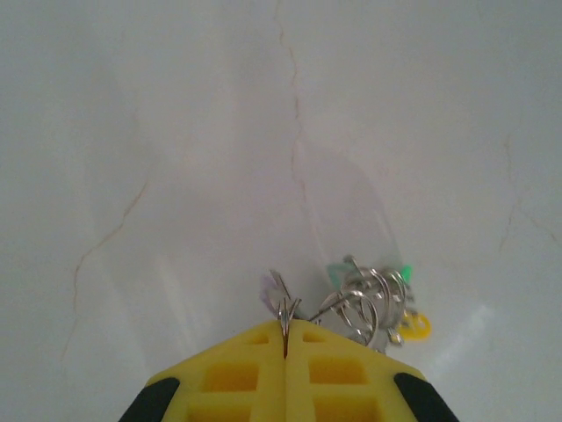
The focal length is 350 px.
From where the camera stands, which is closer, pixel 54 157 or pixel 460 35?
pixel 54 157

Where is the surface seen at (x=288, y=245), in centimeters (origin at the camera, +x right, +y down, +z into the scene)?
(0.5, 2.4, 23.5)

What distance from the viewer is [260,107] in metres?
0.254

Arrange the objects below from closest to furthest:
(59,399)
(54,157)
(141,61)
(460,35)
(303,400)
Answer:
1. (303,400)
2. (59,399)
3. (54,157)
4. (141,61)
5. (460,35)

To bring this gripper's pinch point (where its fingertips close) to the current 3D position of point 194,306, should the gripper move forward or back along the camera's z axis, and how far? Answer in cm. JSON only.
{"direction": "forward", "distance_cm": 12.8}

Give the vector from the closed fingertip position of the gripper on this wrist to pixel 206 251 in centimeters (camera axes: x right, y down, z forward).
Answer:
(-5.1, -0.8, 13.6)

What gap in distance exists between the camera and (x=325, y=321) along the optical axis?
22.4 centimetres

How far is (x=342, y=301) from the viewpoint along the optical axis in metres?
0.223

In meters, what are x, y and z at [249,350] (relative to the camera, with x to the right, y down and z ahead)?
(-0.007, 0.030, 0.074)

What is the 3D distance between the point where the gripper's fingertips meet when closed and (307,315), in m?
0.137

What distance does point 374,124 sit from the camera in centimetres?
25.9

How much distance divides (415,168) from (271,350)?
8.52 inches

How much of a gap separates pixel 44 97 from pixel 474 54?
1.088 ft

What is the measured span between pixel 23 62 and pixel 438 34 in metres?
0.319

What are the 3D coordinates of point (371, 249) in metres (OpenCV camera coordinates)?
(0.063, 0.027, 0.240)

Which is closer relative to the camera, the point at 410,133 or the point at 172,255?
the point at 172,255

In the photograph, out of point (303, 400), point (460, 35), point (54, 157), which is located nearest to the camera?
point (303, 400)

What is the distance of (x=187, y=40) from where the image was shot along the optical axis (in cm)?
26.0

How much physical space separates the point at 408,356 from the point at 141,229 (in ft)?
0.639

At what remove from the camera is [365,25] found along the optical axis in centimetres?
27.7

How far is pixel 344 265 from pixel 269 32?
0.614 ft

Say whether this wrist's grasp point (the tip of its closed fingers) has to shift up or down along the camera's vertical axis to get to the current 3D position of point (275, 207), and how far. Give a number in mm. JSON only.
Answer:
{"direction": "up", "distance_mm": 37}

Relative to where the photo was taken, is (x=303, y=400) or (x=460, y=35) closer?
(x=303, y=400)

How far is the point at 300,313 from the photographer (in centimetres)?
22.2

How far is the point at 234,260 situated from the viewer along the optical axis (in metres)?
0.230

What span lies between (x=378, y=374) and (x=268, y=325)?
0.103 ft

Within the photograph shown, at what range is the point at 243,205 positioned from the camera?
23.8 cm
